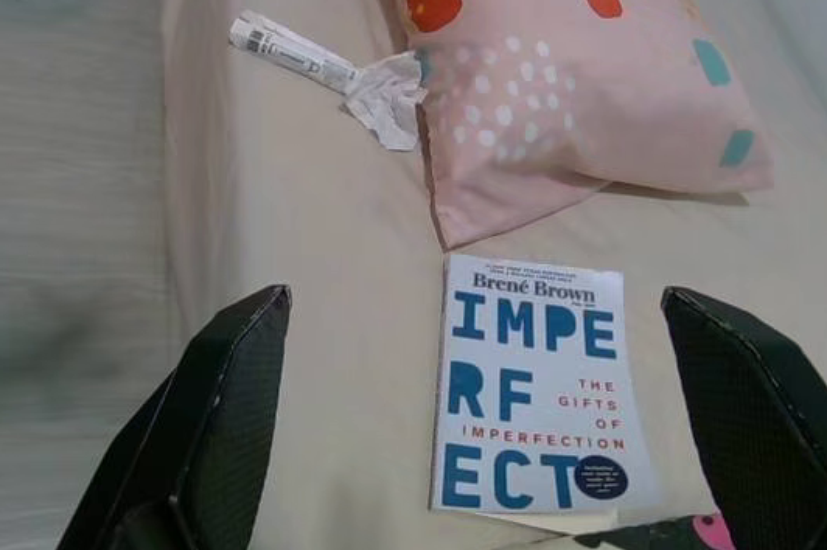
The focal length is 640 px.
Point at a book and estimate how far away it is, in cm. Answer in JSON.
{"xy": [527, 386], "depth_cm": 48.4}
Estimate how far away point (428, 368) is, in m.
0.481
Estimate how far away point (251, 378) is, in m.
0.092
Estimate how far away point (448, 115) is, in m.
0.550
